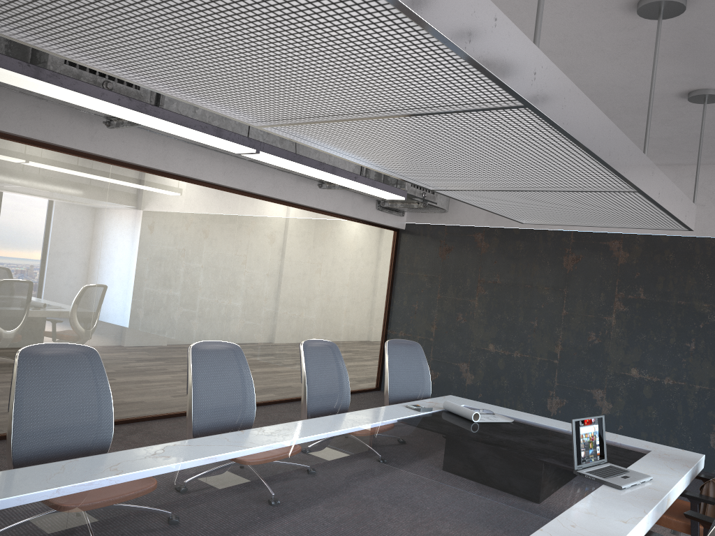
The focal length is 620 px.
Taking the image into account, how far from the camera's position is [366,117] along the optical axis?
2515mm

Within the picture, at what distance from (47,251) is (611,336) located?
241 inches

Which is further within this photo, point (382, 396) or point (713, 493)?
point (382, 396)

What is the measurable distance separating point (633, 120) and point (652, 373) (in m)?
3.06

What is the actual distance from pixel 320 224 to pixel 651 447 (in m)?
4.83

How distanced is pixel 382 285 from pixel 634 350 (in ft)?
11.5

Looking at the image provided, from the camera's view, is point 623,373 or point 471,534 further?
point 623,373

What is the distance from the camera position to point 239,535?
2.06m

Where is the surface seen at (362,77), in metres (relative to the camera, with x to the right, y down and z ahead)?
(0.02, -0.64, 2.08)

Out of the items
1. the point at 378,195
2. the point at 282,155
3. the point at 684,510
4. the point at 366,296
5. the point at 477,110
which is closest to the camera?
the point at 477,110

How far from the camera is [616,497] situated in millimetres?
2942

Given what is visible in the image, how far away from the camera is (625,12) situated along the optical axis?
3584 mm

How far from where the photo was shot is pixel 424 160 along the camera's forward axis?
131 inches

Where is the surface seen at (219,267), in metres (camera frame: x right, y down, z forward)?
(-1.49, 0.00, 6.67)

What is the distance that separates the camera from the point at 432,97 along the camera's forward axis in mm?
2207

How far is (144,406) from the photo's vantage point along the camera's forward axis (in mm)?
6067

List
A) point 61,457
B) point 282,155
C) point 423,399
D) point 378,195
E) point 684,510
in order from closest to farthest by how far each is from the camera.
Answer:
point 61,457 → point 684,510 → point 282,155 → point 423,399 → point 378,195

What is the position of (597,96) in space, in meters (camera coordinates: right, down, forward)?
(1.97, -1.41, 5.09)

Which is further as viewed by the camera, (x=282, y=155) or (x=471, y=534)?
(x=282, y=155)

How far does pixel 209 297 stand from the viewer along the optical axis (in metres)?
6.59

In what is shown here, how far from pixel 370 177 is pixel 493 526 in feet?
16.2

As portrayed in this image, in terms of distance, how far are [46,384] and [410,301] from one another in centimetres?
667

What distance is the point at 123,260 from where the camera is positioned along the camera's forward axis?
5760 millimetres
